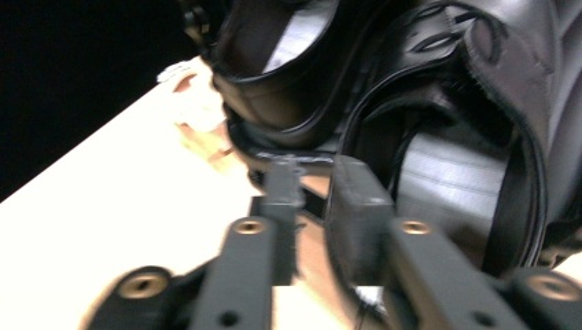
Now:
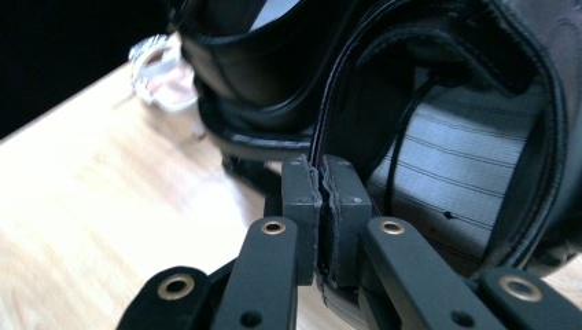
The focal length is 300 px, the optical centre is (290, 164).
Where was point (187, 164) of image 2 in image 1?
[215, 177]
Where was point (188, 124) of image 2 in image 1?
[216, 140]
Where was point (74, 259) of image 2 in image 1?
[121, 264]
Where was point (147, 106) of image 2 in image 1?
[177, 125]
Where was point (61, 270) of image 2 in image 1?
[110, 273]
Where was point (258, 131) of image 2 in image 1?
[280, 148]
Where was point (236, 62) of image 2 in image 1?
[261, 95]
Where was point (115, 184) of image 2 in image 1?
[153, 197]
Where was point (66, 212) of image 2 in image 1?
[112, 223]
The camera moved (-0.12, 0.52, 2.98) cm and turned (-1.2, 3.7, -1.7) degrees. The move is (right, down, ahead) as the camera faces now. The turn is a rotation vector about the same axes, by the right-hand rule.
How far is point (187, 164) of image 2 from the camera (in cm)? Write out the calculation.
Match in image 1: (215, 177)
Lens distortion: small
Without the rotation = (215, 177) rotated by (1.2, -3.7, 1.7) degrees = (194, 168)
Shift in x = 194 - 187 = 7 px, too small to triangulate
Estimated depth ≈ 34.9 cm
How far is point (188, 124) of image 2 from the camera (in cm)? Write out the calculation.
Match in image 1: (216, 140)
Lens distortion: small
Without the rotation = (216, 140) rotated by (1.2, -3.7, 1.7) degrees = (196, 131)
Shift in x = 196 - 188 = 8 px, too small to triangulate
Estimated depth ≈ 38.7 cm
